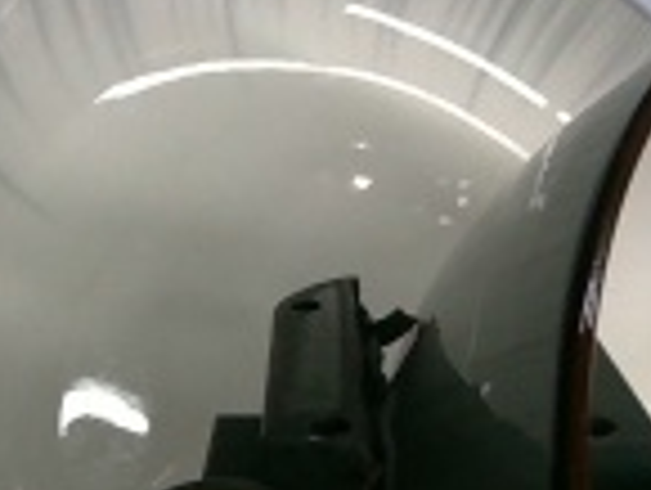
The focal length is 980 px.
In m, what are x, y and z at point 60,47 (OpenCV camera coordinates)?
(-0.038, -0.028, 0.142)

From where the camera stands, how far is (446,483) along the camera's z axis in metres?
0.087

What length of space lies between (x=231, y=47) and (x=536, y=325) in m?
0.094

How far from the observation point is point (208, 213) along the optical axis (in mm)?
154

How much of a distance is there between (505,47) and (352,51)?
0.031 m

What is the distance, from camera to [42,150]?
13.9 centimetres

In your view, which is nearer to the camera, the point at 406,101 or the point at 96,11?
the point at 96,11

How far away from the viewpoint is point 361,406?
8.9cm

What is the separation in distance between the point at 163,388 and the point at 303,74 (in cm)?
6.2

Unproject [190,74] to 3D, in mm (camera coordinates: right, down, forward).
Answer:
(-21, -27, 159)

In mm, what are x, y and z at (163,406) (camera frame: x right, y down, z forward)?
(-23, 23, 136)

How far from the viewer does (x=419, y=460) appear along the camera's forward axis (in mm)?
92

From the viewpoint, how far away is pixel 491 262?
98mm

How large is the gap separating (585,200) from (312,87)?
3.44 inches

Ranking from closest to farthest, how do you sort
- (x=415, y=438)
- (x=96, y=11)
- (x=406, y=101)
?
(x=415, y=438) < (x=96, y=11) < (x=406, y=101)

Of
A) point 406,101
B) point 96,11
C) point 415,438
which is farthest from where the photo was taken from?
point 406,101

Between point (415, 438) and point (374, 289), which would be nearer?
point (415, 438)

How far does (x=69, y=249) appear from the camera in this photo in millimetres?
138

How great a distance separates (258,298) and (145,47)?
0.139 feet

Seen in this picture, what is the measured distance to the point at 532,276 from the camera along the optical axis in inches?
3.52

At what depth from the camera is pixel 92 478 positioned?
12.6 centimetres

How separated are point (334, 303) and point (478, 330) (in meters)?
0.023
